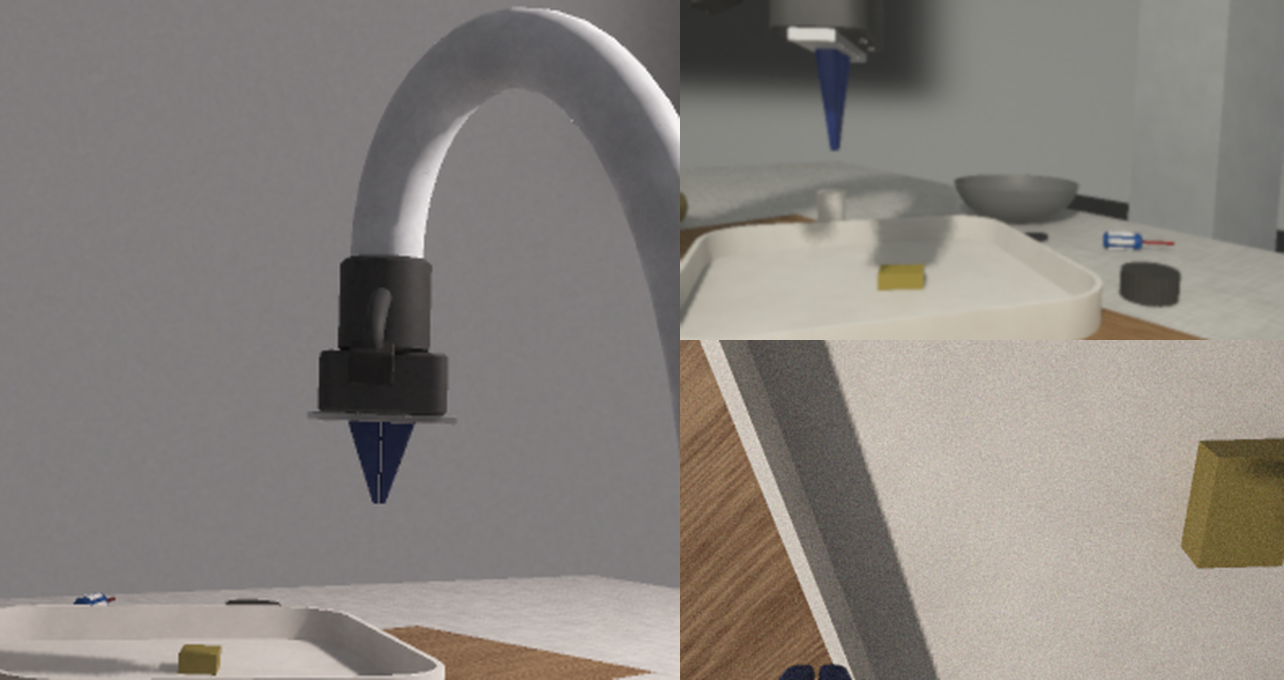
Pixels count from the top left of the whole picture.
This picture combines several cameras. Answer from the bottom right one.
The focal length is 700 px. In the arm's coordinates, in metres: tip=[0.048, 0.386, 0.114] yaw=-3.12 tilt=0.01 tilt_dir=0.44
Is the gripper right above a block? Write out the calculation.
Block: at (1242, 501)
Going straight down, the gripper lands at: (853, 408)
Offset right in the image ≈ 0.119 m
Offset up in the image ≈ -0.028 m
Image right, in the arm's axes = (cos(yaw), sin(yaw)) = (cos(-3.12), sin(-3.12)) = (-1.000, -0.022)
Image up, in the arm's axes = (-sin(yaw), cos(yaw)) = (0.022, -1.000)
Move = offset right × image right + offset up × image up = 0.119 × (-1.000, -0.022) + (-0.028) × (0.022, -1.000) = (-0.120, 0.025) m
Target = tip + move = (0.048, 0.386) + (-0.120, 0.025) = (-0.072, 0.411) m
Distance to move = √((-0.120)² + 0.025²) = 0.123 m
Lined up (within 0.02 m)? 0.123 ≥ 0.02, so no
